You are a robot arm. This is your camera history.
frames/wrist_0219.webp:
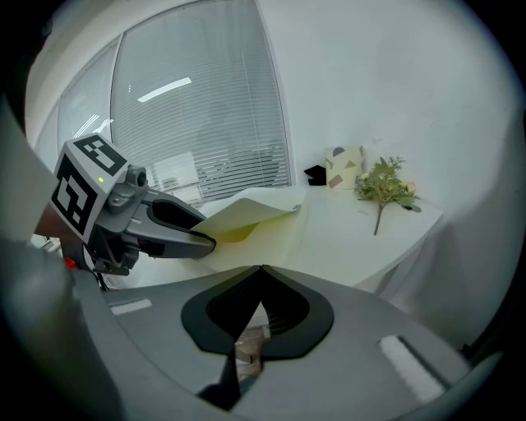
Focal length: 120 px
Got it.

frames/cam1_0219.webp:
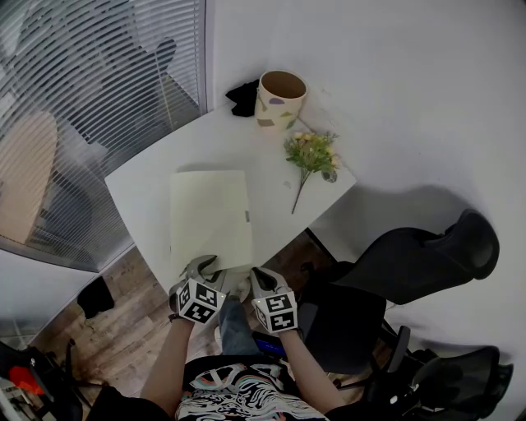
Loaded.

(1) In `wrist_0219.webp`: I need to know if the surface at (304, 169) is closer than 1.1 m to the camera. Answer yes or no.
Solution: yes
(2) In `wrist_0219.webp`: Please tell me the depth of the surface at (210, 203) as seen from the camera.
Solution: Roughly 0.637 m from the viewpoint.
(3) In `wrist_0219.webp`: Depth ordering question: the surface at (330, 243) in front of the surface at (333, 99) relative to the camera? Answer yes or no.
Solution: yes
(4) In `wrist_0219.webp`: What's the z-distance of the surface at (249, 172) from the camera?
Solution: 0.665 m.
